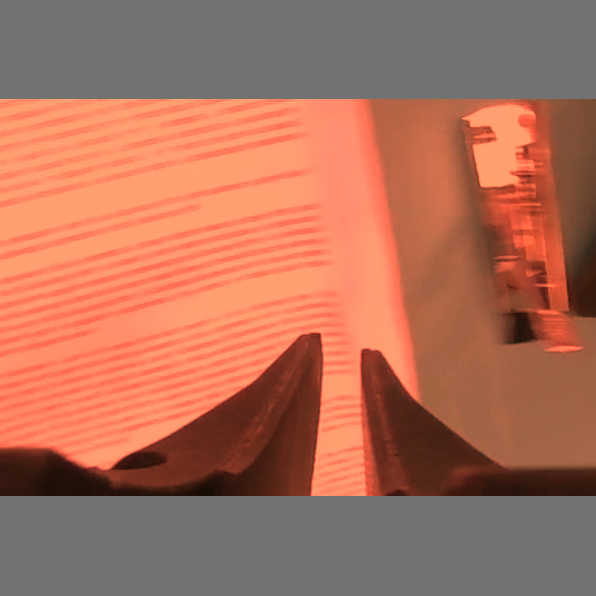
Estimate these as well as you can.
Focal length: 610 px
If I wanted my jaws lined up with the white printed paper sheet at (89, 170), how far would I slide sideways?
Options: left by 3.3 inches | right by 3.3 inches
left by 3.3 inches
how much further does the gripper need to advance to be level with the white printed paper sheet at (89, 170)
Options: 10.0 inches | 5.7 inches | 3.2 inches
3.2 inches
